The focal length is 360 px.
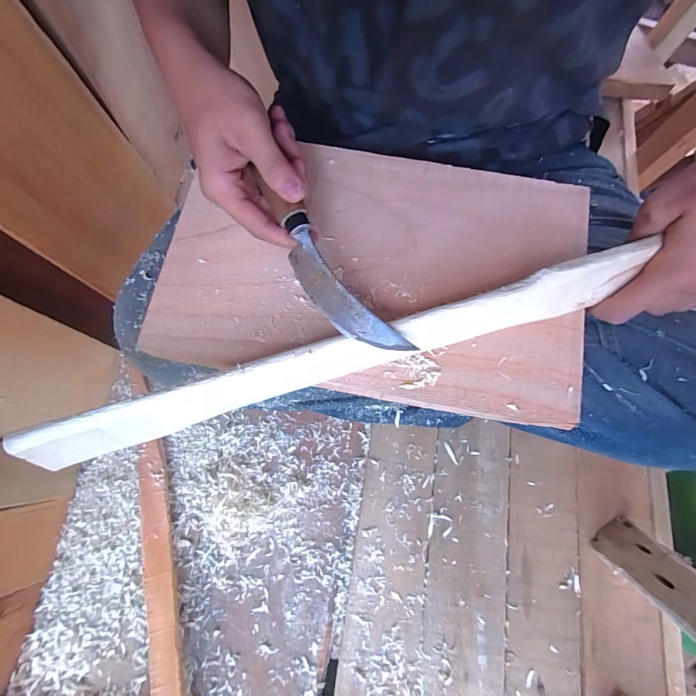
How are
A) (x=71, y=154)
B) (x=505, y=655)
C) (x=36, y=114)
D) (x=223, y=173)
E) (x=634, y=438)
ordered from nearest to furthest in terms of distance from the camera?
(x=223, y=173) < (x=634, y=438) < (x=36, y=114) < (x=71, y=154) < (x=505, y=655)

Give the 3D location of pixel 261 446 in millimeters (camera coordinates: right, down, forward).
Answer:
(-108, 124, 457)

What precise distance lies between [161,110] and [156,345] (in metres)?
0.404

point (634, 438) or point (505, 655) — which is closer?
point (634, 438)

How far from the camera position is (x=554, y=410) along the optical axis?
0.258m

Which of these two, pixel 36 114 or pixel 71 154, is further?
pixel 71 154

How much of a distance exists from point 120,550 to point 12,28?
0.496 meters

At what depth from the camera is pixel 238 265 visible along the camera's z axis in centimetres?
29.3

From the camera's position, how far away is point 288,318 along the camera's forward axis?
0.278 metres

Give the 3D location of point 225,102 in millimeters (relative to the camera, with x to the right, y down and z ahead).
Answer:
(-77, -154, 230)

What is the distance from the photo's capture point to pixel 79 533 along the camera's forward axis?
0.413 m

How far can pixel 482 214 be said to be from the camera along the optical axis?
0.999ft

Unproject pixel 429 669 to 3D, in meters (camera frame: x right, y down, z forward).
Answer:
(0.087, 0.346, 0.391)

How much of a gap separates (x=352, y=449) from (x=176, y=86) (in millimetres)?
391

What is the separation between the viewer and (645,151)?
0.588m

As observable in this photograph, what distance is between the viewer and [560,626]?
1.331ft

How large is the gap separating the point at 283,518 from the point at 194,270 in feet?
0.994

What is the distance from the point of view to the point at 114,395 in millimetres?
462

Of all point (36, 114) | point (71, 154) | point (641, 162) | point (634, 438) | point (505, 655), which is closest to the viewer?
point (634, 438)

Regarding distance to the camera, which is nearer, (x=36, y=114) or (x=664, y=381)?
(x=664, y=381)

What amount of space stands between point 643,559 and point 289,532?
380 mm

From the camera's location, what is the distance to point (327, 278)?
0.246 m

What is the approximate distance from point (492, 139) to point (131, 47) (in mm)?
425
